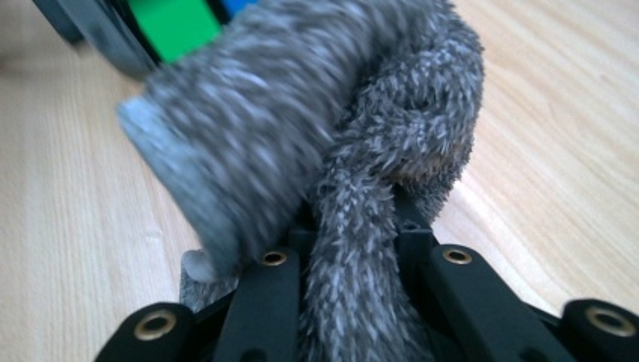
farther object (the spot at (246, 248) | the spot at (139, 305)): the spot at (139, 305)
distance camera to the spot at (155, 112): 6.7 centimeters
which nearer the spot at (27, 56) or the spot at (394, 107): the spot at (394, 107)
